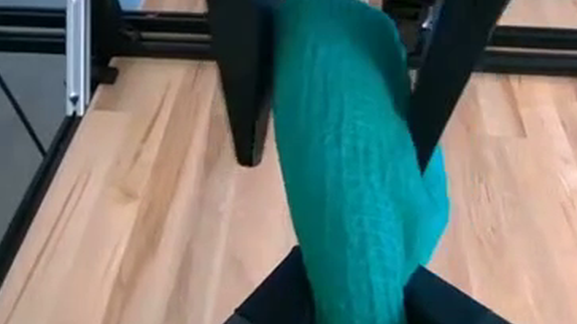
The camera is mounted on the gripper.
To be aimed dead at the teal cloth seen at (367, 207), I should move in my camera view up.
